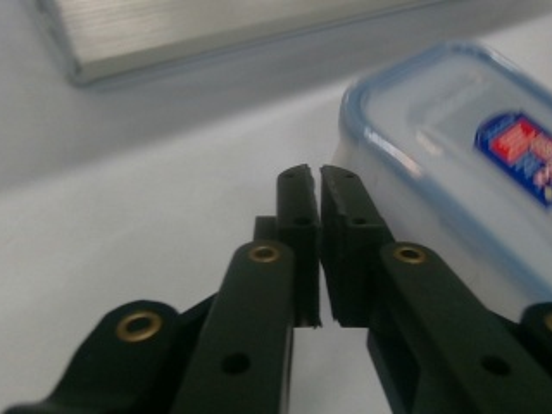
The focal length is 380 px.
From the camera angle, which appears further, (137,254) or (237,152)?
(237,152)

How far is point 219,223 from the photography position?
0.485ft

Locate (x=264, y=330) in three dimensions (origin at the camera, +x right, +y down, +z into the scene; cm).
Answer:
(-0.2, 1.9, 5.8)

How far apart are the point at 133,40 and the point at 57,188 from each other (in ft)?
0.26

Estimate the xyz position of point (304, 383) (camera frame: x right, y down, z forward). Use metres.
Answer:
(0.009, 0.058, 0.121)

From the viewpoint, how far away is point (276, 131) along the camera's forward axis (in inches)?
7.09

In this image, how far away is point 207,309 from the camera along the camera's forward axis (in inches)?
2.89

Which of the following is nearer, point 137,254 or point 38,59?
point 137,254

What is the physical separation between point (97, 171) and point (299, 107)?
99 mm

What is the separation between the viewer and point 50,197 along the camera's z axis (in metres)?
0.14

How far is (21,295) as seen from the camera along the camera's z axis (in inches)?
4.79

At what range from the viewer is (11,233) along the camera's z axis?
0.13 metres

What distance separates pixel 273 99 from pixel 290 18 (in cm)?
5.5

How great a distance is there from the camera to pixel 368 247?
0.08 meters

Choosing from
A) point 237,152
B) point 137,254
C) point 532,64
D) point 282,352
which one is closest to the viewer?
point 282,352

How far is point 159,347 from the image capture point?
58mm

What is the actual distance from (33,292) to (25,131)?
0.07 m
